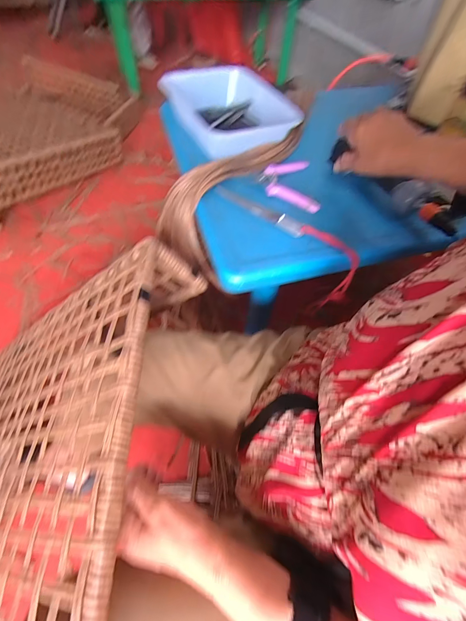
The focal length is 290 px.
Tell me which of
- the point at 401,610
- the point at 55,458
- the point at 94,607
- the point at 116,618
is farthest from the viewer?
the point at 55,458

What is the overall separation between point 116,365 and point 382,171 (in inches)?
17.79

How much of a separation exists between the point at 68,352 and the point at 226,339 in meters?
0.234

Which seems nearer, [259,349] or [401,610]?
[401,610]

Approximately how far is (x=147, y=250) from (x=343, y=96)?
0.895 m

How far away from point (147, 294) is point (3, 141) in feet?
3.673

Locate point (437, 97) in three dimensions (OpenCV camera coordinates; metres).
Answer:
(0.530, -0.548, 0.779)

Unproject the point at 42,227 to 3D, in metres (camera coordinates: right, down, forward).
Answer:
(-0.758, -0.323, 1.159)

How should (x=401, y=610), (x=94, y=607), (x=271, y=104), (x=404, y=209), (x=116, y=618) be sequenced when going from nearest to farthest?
(x=401, y=610)
(x=94, y=607)
(x=116, y=618)
(x=404, y=209)
(x=271, y=104)

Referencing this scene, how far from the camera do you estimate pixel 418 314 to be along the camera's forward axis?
0.212 metres

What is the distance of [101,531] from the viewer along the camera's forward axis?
233mm

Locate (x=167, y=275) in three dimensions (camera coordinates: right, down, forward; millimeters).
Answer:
(-119, -61, 521)

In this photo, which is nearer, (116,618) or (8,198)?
(116,618)

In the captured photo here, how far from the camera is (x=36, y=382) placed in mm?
455

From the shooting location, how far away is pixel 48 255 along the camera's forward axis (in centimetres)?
109.7

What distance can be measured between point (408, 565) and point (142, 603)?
0.766 ft

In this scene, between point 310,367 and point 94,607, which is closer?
point 94,607

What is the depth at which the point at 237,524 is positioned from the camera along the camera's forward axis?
335 mm

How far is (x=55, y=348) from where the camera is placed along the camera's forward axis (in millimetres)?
462

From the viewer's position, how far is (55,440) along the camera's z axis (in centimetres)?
33.9

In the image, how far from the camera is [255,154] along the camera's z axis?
59.2 centimetres

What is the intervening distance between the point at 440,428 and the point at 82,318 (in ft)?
1.497

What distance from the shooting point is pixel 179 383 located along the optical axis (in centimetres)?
39.5
